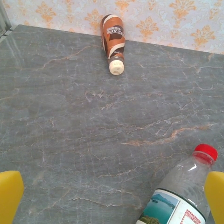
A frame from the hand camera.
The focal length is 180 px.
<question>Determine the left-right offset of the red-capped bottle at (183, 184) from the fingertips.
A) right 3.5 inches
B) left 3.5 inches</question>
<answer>A) right 3.5 inches</answer>
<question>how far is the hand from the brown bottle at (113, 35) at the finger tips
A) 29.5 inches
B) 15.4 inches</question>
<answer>B) 15.4 inches</answer>
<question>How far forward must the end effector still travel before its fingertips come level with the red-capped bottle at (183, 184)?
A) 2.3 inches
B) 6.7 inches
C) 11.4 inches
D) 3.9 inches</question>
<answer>D) 3.9 inches</answer>
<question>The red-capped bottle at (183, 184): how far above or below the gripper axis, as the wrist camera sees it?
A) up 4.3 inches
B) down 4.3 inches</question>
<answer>B) down 4.3 inches</answer>
